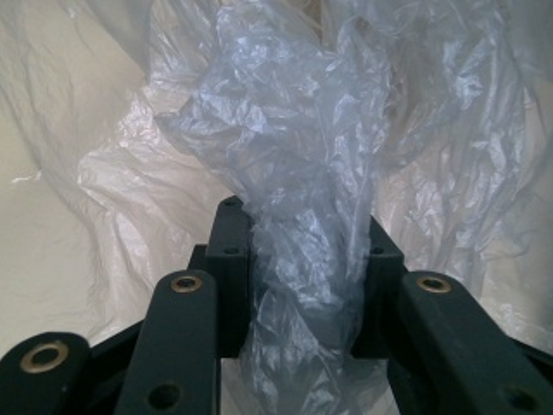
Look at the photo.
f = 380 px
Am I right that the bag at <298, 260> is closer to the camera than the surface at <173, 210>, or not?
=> Yes
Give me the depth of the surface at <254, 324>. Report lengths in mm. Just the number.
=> 85
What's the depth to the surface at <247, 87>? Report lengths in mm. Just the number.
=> 112
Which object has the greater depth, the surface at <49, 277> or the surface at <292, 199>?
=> surface at <49, 277>
